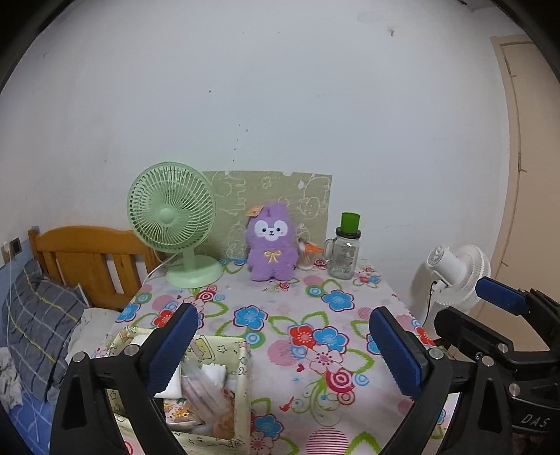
**At what distance from the camera does the purple plush appear (mm)?**
approx. 574 mm

**How wide should I open the fingers to get around the purple plush (mm)?**
approx. 138 mm

**closer one? the yellow box / the flowered tabletop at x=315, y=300**
the yellow box

**what length is the purple plush
In mm, please.**
approx. 221 mm

**Distance of the green fan from the lens (mm)?**
approx. 415 mm

